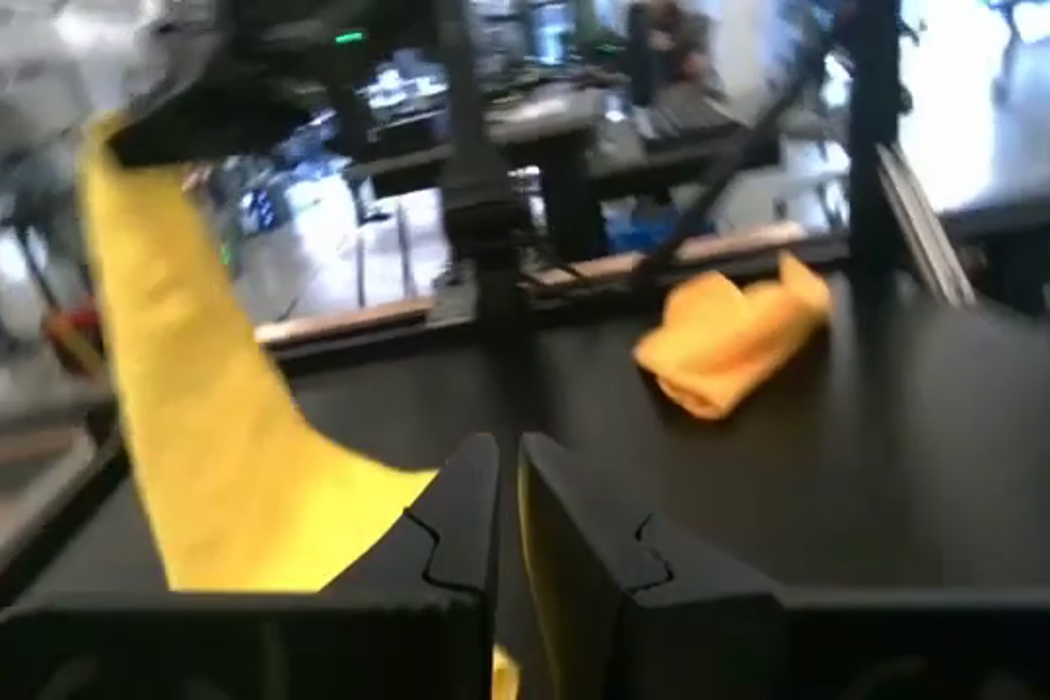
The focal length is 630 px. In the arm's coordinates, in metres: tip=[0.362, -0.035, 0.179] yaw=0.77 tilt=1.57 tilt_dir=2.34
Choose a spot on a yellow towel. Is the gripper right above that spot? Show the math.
Yellow towel: pixel (732, 331)
Spot straight below the gripper: below the picture
Gap right in the picture ≈ 0.179 m
Gap up in the picture ≈ 0.376 m
Picture right, in the arm's axes = (cos(yaw), sin(yaw)) = (cos(0.77), sin(0.77)) = (0.718, 0.696)
Picture up, in the arm's axes = (-sin(yaw), cos(yaw)) = (-0.696, 0.718)
Move = gap right × picture right + gap up × picture up = 0.179 × (0.718, 0.696) + 0.376 × (-0.696, 0.718) = (-0.133, 0.395) m
Target = tip + move = (0.362, -0.035) + (-0.133, 0.395) = (0.229, 0.360) m
Length of the move = √((-0.133)² + 0.395²) = 0.417 m
Lined up (within 0.02 m)? 0.417 ≥ 0.02, so no
